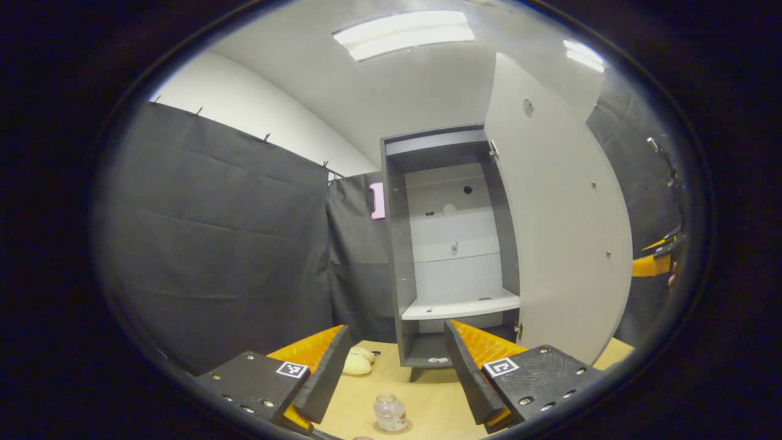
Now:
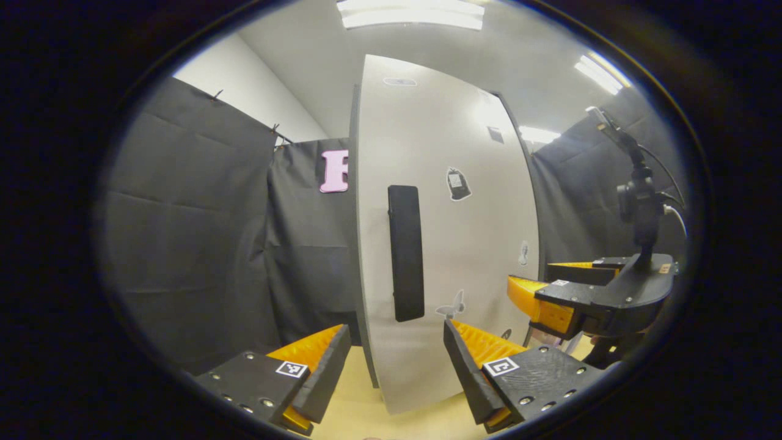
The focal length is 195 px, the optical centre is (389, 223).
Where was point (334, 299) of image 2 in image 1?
[383, 306]
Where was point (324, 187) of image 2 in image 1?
[374, 214]
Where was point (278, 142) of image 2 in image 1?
[331, 177]
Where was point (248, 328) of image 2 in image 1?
[307, 330]
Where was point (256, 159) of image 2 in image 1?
[315, 193]
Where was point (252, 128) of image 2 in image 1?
[305, 166]
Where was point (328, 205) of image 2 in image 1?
[378, 229]
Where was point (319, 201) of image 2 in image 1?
[370, 226]
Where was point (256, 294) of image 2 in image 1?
[318, 302]
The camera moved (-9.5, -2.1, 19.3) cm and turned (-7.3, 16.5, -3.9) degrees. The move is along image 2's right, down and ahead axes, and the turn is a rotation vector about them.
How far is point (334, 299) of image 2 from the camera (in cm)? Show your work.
Same point in image 1: (383, 306)
Lens distortion: too large to triangulate
Estimated depth ≈ 90.3 cm
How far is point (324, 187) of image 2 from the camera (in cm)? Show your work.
Same point in image 1: (374, 214)
Lens distortion: small
Without the rotation = (374, 214) rotated by (7.3, -16.5, 3.9) degrees = (315, 184)
Disparity in x = 315 − 324 = -9 px, too small to triangulate
Estimated depth ≈ 109.1 cm
